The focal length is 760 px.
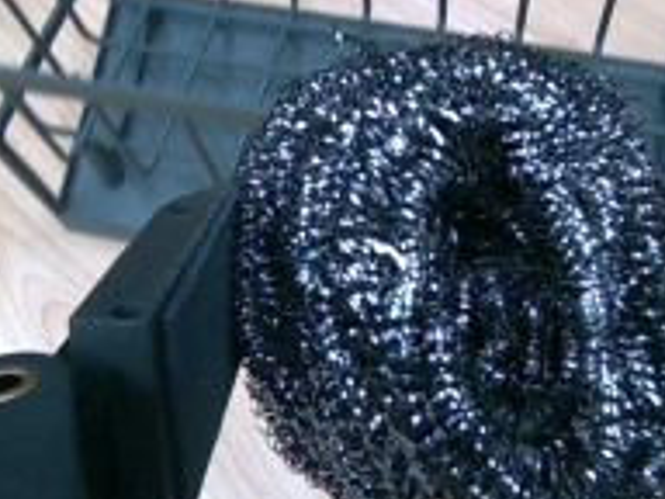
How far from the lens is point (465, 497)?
7.9cm

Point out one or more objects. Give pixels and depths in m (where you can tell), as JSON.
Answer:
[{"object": "round steel-wool scourer", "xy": [469, 306], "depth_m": 0.083}, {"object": "basket", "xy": [417, 29]}]

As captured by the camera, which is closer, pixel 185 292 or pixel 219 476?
pixel 185 292

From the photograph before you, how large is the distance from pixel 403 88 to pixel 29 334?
0.753 ft

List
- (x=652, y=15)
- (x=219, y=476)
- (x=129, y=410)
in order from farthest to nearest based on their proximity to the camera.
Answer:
(x=652, y=15)
(x=219, y=476)
(x=129, y=410)

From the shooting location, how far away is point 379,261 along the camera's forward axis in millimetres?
83

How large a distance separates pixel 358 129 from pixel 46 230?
0.781 ft

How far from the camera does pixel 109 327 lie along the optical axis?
69 millimetres

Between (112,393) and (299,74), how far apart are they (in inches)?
8.17

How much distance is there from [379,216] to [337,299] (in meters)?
0.01

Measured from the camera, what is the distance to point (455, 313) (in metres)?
0.08

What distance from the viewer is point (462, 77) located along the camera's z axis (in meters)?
0.09

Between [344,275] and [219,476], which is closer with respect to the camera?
[344,275]

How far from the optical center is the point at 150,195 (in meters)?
0.28

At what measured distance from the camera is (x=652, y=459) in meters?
0.08

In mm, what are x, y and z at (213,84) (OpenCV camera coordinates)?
(-42, -59, 272)

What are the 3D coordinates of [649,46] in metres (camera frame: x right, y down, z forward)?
(0.131, -0.084, 0.299)

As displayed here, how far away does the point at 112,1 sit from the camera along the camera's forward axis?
283mm
